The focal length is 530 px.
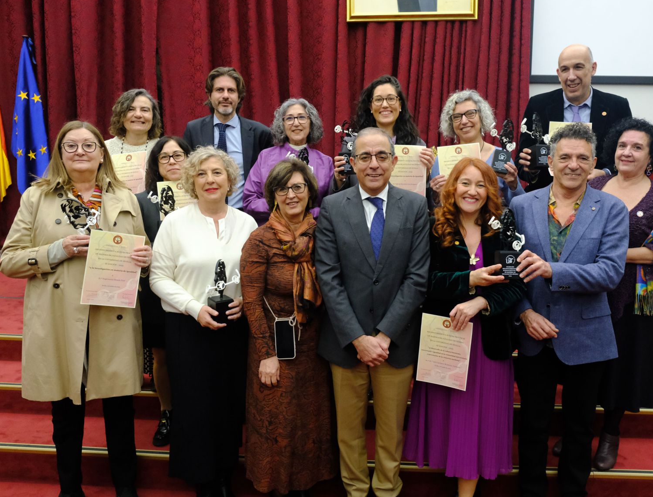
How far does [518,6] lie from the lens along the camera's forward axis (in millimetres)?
4699

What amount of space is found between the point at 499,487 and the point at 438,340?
0.97 metres

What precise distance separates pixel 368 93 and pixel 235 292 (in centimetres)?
143

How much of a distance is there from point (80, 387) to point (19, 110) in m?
4.00

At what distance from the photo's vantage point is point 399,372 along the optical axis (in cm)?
233

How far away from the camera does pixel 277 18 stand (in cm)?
509

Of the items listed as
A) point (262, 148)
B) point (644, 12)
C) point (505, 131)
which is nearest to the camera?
point (505, 131)

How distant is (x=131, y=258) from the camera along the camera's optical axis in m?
2.30

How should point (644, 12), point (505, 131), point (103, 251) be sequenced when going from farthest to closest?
point (644, 12), point (505, 131), point (103, 251)

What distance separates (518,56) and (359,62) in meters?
1.45

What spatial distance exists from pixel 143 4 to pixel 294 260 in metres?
3.94

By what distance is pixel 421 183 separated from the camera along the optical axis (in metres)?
2.73

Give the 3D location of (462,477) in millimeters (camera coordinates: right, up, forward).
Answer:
(598, -1008, 2300)

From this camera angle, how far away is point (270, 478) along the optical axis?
2.36m

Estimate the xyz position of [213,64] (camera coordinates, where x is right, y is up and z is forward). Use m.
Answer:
(-1.10, 1.80, 5.18)

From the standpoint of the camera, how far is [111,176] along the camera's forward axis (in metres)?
2.48

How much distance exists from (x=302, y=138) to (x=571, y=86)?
1.64 m

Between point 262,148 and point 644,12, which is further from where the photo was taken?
point 644,12

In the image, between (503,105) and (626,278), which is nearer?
(626,278)

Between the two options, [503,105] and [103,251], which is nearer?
[103,251]

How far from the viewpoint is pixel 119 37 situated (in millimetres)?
5129

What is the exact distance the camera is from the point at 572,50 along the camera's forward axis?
307 centimetres

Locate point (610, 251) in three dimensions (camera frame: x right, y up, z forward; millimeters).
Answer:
(1208, -15, 2215)
